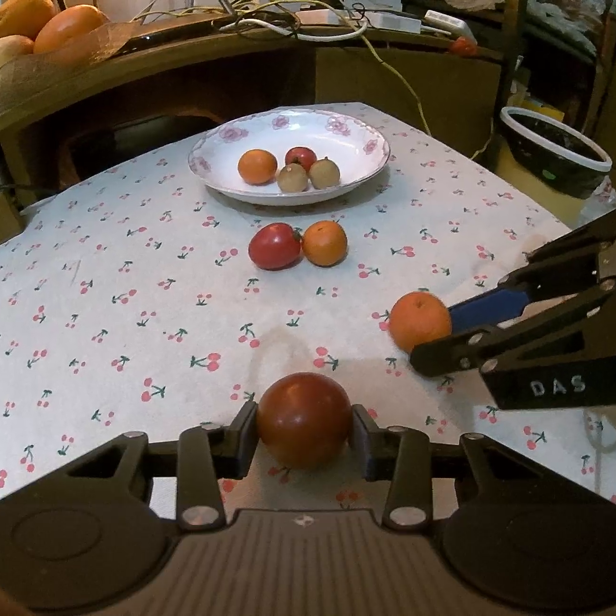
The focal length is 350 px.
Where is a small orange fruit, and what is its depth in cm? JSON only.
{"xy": [420, 319], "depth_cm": 18.0}
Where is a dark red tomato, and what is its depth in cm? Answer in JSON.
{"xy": [275, 247], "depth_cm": 22.6}
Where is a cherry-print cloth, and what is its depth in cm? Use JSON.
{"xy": [130, 311], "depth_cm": 22.1}
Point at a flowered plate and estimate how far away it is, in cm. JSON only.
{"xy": [346, 140], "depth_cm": 32.8}
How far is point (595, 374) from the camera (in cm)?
7.4
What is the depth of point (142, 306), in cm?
22.4
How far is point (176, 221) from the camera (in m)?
0.280
